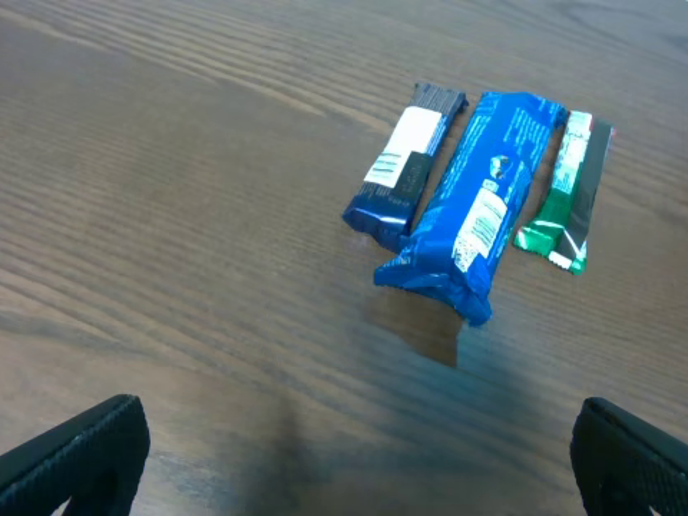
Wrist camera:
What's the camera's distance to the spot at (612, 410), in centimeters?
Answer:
About 8.3 centimeters from the camera.
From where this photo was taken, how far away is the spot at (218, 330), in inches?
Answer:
Maybe 8.5 inches.
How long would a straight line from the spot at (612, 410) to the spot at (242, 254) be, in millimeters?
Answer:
188 millimeters or so.
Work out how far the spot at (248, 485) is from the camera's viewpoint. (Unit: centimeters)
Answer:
About 18.1 centimeters from the camera.
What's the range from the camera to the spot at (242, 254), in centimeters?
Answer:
I'd estimate 23.9 centimeters.
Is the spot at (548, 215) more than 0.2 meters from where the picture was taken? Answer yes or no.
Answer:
Yes.
